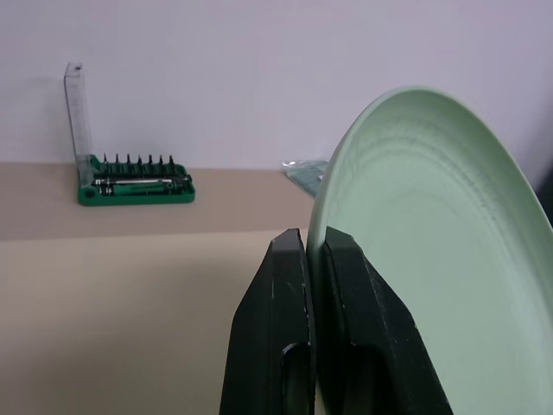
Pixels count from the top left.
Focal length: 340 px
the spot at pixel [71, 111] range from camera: 46.5 centimeters.
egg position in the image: No egg visible.
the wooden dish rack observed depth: Not in frame.
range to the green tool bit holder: 47.2 centimeters.
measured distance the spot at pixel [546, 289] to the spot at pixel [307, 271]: 20.3 centimeters.
